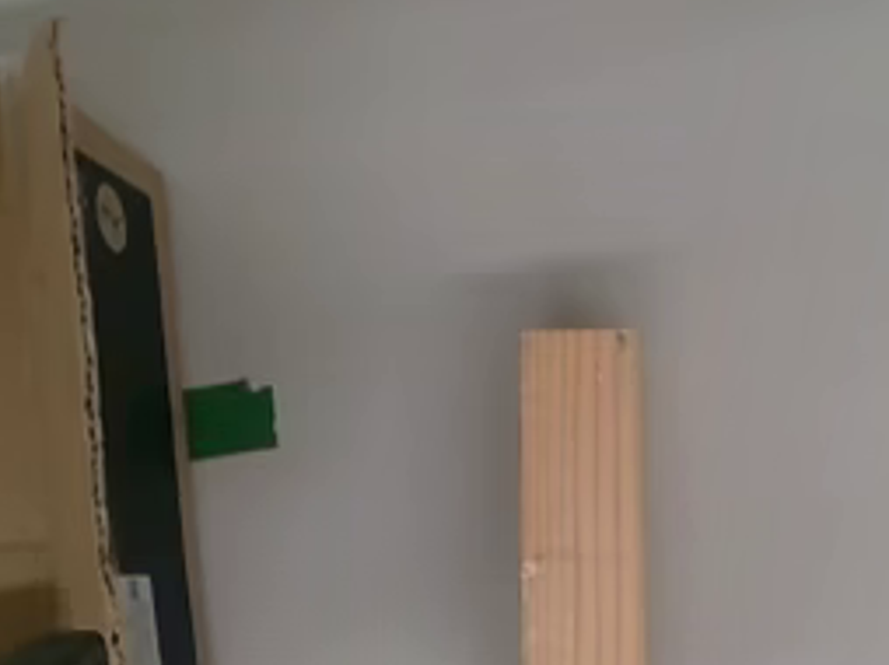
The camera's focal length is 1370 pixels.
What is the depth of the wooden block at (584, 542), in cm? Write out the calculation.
Physical span ~ 3.5 cm
Edges: (523, 542), (642, 542)
Span in pixels = 642 - 523 = 119 px
Distance from the camera = focal length * physical span / span in pixels = 1370 * 3.5 / 119 = 40.3 cm
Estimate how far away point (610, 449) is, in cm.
40.4
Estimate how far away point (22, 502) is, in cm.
48.4
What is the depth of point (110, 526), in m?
0.386
